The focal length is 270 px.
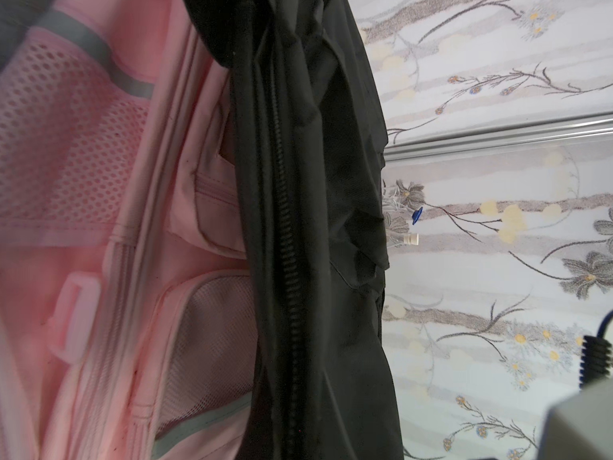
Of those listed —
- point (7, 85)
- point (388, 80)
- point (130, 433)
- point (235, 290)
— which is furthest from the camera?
point (388, 80)

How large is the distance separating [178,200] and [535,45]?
1.939 ft

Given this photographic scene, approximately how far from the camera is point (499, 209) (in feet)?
2.129

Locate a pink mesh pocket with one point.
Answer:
(41, 141)

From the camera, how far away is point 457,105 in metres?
0.586

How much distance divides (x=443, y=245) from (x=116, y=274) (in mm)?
726

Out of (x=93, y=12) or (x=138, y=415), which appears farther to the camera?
(x=138, y=415)

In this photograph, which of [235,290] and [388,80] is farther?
[388,80]

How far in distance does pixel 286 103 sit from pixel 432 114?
665mm

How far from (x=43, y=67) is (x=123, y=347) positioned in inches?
4.48

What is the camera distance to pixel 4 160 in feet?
0.308

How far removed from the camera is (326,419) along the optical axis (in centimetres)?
6.6

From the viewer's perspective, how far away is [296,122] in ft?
0.248

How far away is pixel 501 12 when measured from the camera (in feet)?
1.265

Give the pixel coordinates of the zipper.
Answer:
[286, 244]

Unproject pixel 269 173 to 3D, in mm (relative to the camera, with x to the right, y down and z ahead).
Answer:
(-10, -15, 74)

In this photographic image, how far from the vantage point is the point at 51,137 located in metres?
0.104

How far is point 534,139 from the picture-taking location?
621 mm

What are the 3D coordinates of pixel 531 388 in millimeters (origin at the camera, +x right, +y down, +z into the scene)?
(481, 316, 581)
